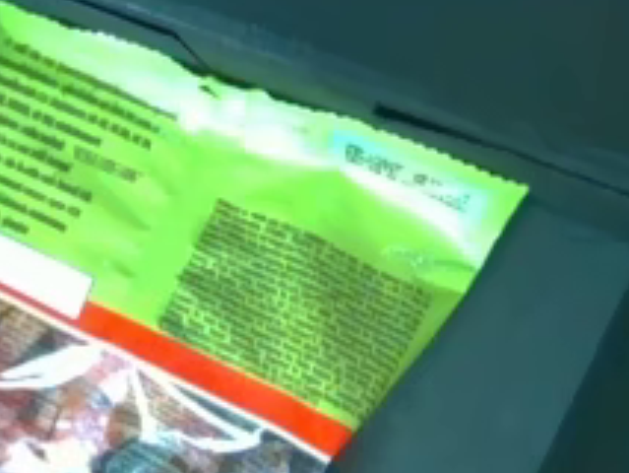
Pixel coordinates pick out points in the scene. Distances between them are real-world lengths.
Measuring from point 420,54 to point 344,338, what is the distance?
0.261 ft

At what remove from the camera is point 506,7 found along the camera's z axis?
0.190 metres

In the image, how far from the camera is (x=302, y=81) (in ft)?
0.654

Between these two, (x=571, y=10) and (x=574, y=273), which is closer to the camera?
(x=571, y=10)

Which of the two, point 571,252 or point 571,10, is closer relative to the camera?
point 571,10

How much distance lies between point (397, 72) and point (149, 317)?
96 millimetres

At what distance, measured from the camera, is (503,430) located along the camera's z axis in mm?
266

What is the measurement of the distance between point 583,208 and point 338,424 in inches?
2.91

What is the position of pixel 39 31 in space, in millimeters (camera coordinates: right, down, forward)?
(-74, -55, 255)

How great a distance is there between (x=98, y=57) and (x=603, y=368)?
5.93 inches

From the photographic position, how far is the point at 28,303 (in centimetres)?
24.7

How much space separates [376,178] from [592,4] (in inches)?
2.71

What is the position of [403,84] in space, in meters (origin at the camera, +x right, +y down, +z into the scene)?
(0.015, -0.027, 0.184)

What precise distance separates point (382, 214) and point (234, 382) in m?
0.055

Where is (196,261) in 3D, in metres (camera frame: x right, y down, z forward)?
(-0.031, 0.006, 0.246)

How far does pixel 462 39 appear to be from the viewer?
187 mm

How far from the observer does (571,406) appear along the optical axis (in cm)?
26.3

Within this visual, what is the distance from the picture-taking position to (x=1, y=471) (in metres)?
0.250

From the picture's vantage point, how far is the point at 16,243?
249 millimetres

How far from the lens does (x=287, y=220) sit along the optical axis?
247mm
